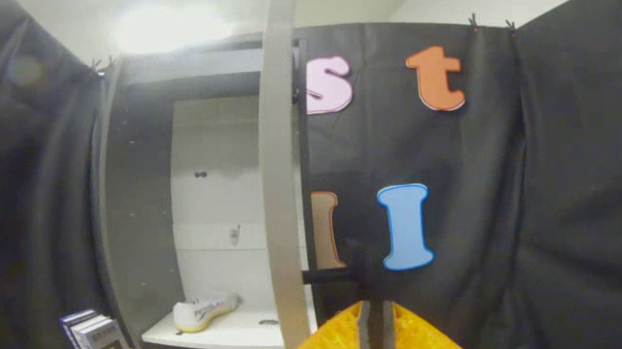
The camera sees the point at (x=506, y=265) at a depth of 0.875 m.
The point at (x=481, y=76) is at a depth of 0.915 m.
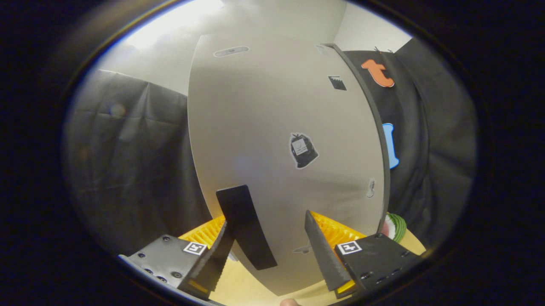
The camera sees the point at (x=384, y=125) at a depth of 0.623 m.
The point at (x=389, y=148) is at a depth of 0.633 m.
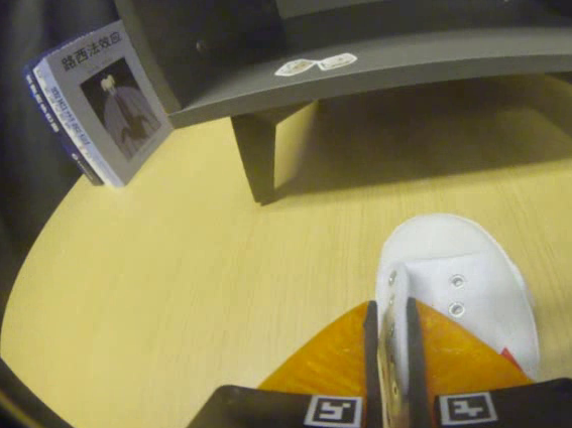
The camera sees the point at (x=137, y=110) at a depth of 0.483 m.
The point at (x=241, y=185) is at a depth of 0.352 m.
